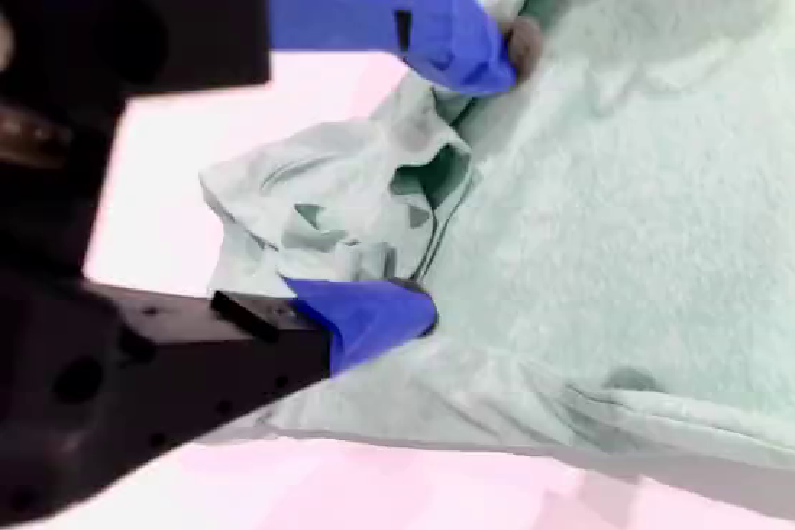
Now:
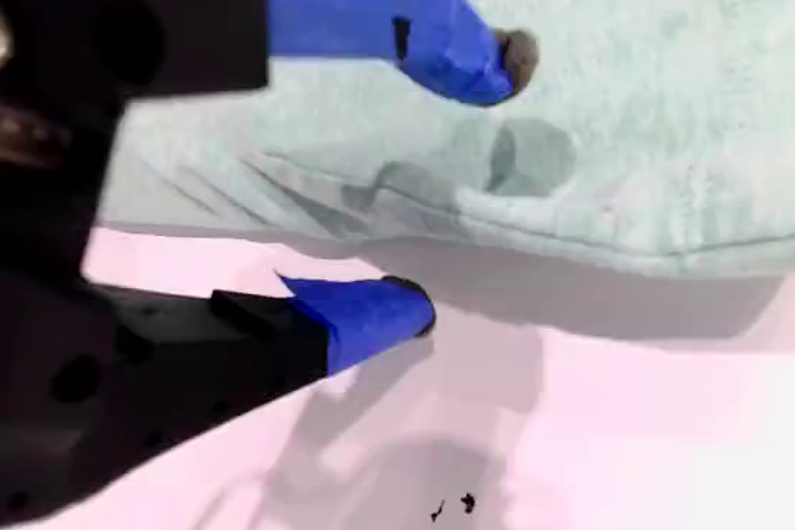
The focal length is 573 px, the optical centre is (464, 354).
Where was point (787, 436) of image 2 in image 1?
out of view
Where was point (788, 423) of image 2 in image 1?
out of view
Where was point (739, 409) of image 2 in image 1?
out of view
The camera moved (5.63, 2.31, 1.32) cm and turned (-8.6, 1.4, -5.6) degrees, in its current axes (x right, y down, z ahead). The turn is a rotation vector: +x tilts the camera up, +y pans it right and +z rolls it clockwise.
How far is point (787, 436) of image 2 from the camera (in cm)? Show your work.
Match in image 1: out of view, so can't triangulate
Estimated depth ≈ 8.0 cm
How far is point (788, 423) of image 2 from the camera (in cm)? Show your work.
Match in image 1: out of view, so can't triangulate
Estimated depth ≈ 8.0 cm
